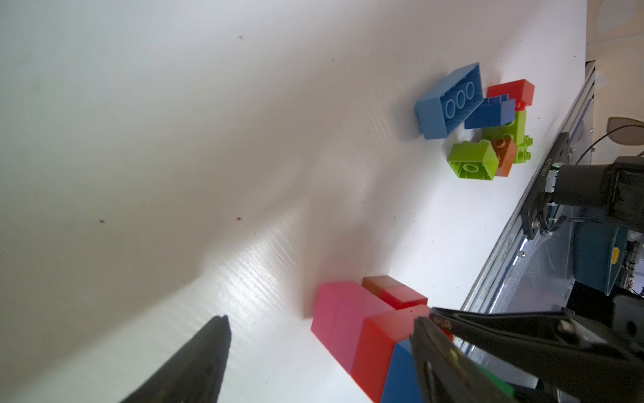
From this vantage point, how far off is point 55,289?
[A] 8.7 cm
[B] 16.1 cm
[C] 4.7 cm
[A] 8.7 cm
From this vantage point, how far off is point 562,176?
[A] 35.8 cm
[B] 18.9 cm
[C] 67.8 cm
[A] 35.8 cm
From this vantage point, how far off is point 390,367?
[A] 22.3 cm
[B] 10.5 cm
[B] 10.5 cm
From this vantage point, how far off is point 534,206?
[A] 35.7 cm
[B] 7.4 cm
[C] 78.4 cm
[D] 16.2 cm
[A] 35.7 cm
From this vantage point, how far off is point 483,122?
[A] 13.7 cm
[B] 21.7 cm
[B] 21.7 cm
